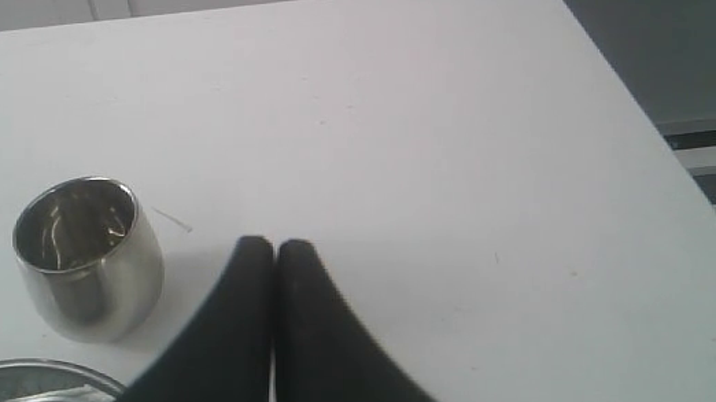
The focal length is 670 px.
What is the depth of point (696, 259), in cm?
41.2
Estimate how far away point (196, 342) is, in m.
0.082
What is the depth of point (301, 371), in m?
0.077
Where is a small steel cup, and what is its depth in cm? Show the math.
Position in the image: (87, 246)
Edges: (56, 185), (124, 334)
Apparent span = √((124 - 56)² + (334 - 185)²) = 164 px
Physical span ≈ 9.4 cm
Distance from the camera = focal length · physical span / apparent span = 670 · 9.4 / 164 = 38.4 cm
